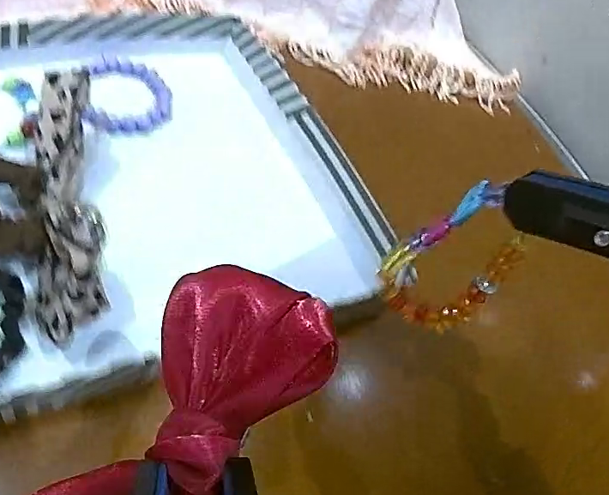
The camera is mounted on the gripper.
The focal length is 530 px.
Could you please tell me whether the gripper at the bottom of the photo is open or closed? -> It appears to be closed on the fabric it is holding.
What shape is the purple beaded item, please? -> It is a round ring shape.
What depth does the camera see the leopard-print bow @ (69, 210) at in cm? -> 22.3 centimetres
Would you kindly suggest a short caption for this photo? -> Sorting hair accessories and bracelets
